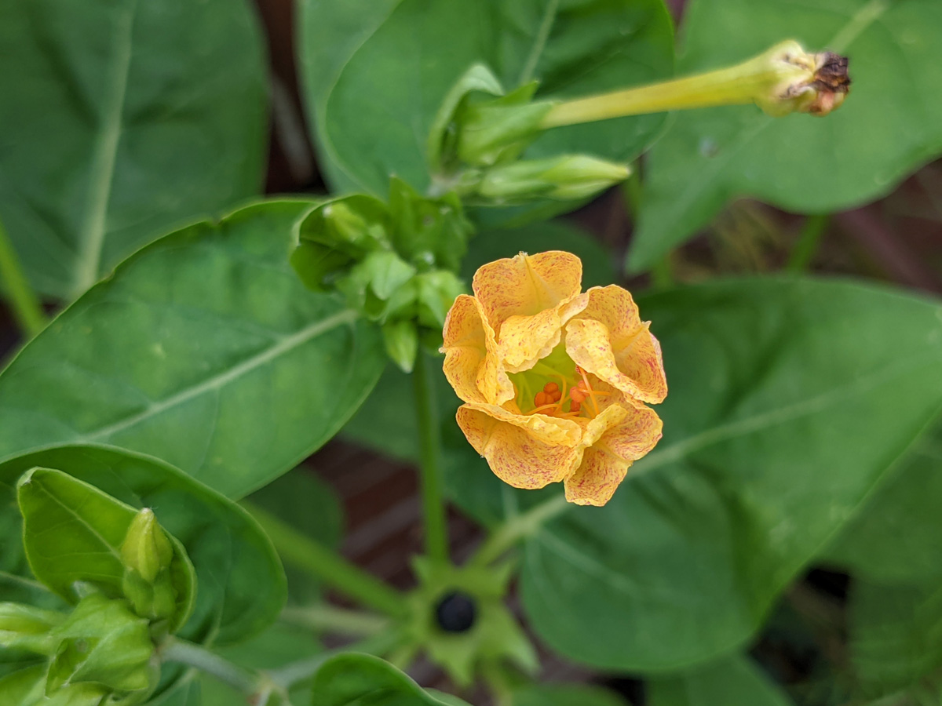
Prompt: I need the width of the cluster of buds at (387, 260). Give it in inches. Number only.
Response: 0.7

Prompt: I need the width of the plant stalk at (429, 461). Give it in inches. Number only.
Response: 0.1

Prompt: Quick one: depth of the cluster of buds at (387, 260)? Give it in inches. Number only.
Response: 4.3

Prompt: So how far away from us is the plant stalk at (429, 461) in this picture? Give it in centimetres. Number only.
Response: 13.4

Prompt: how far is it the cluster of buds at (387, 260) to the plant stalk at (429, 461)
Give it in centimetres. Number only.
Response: 3.4

